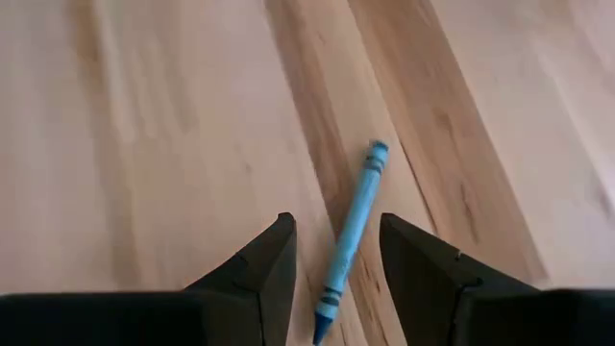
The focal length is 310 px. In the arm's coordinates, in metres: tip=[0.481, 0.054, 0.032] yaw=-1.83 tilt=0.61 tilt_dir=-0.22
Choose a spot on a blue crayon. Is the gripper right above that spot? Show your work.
Blue crayon: pixel (349, 240)
Where the gripper would land: (339, 231)
Offset right in the picture: about 0.004 m
Offset up in the picture: about -0.004 m
Picture right, in the arm's axes = (cos(yaw), sin(yaw)) = (cos(-1.83), sin(-1.83)) = (-0.256, -0.967)
Picture up, in the arm's axes = (-sin(yaw), cos(yaw)) = (0.967, -0.256)
Move = offset right * picture right + offset up * picture up = 0.004 * (-0.256, -0.967) + (-0.004) * (0.967, -0.256) = (-0.005, -0.003) m
Target = tip + move = (0.481, 0.054) + (-0.005, -0.003) = (0.476, 0.051) m
Length of the move = sqrt((-0.005)^2 + (-0.003)^2) = 0.006 m
Lined up (within 0.02 m)? 0.006 < 0.02, so yes
